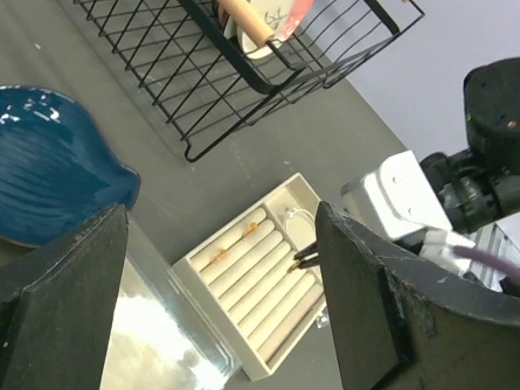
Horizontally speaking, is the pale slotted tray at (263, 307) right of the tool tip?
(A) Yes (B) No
A

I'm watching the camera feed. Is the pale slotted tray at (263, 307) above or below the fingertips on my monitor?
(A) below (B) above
A

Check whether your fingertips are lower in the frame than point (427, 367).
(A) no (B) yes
A

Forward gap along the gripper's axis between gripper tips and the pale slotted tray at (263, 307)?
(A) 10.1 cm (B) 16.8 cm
A

